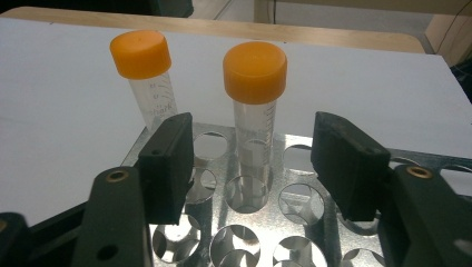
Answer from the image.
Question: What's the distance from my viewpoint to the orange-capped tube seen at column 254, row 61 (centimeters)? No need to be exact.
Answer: 8 cm

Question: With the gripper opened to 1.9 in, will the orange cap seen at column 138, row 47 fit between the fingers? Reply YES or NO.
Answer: YES

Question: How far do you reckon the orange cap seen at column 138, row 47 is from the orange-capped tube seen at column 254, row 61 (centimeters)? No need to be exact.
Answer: 4 cm

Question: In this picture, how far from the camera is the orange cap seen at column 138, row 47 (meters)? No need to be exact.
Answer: 0.09 m

